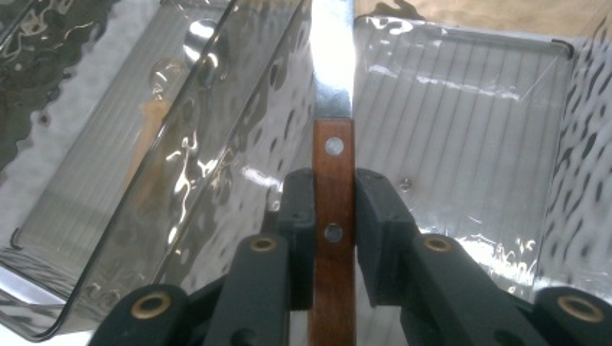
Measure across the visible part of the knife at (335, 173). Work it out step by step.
True span ≈ 1.0 cm
Edge pixels: (315, 173), (352, 173)
Apparent span = 352 - 315 = 37 px
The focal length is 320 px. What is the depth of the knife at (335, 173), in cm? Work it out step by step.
Depth = focal length * true span / apparent span = 320 * 1.0 / 37 = 8.6 cm
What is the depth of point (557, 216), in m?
0.16
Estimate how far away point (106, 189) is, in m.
0.23
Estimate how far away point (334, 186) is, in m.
0.08
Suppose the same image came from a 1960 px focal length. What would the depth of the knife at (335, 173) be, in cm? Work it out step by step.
Depth = focal length * true span / apparent span = 1960 * 1.0 / 37 = 53.0 cm
